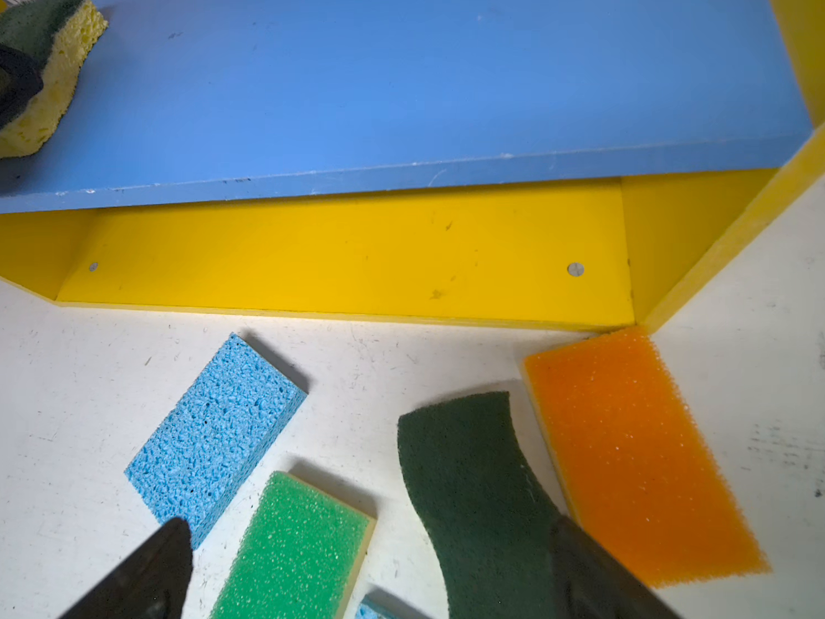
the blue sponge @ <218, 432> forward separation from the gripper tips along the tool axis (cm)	13.8
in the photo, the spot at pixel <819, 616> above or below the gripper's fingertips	below
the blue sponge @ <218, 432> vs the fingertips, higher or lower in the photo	higher
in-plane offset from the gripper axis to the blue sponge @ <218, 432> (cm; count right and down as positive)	[-10.4, 9.6]
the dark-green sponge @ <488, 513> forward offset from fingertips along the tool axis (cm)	6.7
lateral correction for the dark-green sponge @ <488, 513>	right
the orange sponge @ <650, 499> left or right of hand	right
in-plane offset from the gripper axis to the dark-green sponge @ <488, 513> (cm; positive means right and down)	[6.2, 8.2]
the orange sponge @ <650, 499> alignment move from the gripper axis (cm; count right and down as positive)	[13.8, 6.7]
